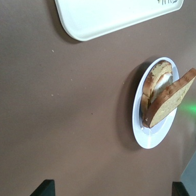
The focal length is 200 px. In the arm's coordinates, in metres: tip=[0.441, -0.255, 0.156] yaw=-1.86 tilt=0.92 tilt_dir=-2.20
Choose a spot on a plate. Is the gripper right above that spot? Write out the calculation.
Plate: pixel (149, 138)
Spot straight below the gripper: (22, 139)
Offset right in the picture ≈ 0.282 m
Offset up in the picture ≈ -0.105 m
Picture right, in the arm's axes = (cos(yaw), sin(yaw)) = (cos(-1.86), sin(-1.86)) = (-0.285, -0.958)
Picture up, in the arm's axes = (-sin(yaw), cos(yaw)) = (0.958, -0.285)
Move = offset right × picture right + offset up × picture up = 0.282 × (-0.285, -0.958) + (-0.105) × (0.958, -0.285) = (-0.181, -0.240) m
Target = tip + move = (0.441, -0.255) + (-0.181, -0.240) = (0.260, -0.495) m
Distance to move = √((-0.181)² + (-0.240)²) = 0.301 m
Lined up (within 0.02 m)? 0.301 ≥ 0.02, so no
